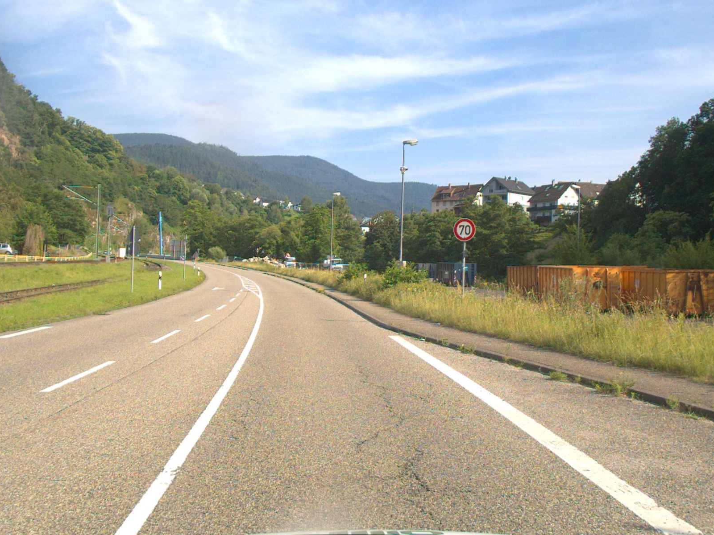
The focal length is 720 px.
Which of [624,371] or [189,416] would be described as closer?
[189,416]

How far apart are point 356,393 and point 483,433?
258 centimetres

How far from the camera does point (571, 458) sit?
6.01 m

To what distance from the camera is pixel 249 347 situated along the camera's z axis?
14804mm

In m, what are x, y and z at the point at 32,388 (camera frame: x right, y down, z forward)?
(-4.41, 1.57, 9.77)

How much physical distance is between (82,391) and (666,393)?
760cm

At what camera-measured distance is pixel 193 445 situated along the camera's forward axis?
6.56m

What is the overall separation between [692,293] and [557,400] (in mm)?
27817

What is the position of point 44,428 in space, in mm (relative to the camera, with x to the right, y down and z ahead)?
(-3175, 1560, 7295)

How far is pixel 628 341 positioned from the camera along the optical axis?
469 inches

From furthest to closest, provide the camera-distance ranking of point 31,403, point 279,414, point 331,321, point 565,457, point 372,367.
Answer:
point 331,321
point 372,367
point 31,403
point 279,414
point 565,457

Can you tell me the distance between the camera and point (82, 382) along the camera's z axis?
10.2 m

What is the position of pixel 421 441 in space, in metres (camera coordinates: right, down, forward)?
(0.60, 1.52, 6.63)

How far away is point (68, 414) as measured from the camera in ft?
26.0

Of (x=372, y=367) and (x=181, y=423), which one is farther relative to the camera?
(x=372, y=367)

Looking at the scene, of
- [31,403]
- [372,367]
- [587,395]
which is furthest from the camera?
[372,367]

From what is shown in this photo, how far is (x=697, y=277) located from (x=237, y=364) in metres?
27.6

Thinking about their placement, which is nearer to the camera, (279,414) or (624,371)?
(279,414)

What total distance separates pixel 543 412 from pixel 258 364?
5.75 metres

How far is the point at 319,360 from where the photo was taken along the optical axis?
12.8m

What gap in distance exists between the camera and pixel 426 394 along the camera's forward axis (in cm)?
912

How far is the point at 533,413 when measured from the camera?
785 cm

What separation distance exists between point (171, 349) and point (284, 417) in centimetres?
738
